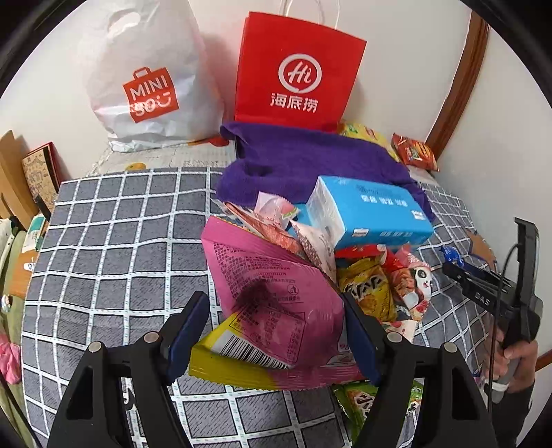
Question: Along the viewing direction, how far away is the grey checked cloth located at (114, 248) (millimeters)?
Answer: 189 mm from the camera.

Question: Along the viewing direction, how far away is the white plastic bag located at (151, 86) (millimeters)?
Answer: 238 mm from the camera.

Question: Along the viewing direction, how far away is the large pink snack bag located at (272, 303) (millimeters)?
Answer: 99 mm from the camera.

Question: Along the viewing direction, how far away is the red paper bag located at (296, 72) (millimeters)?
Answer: 303 mm from the camera.

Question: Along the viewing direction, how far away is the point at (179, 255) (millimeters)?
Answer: 201 mm from the camera.

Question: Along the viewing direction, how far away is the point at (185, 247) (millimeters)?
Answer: 207 mm from the camera.

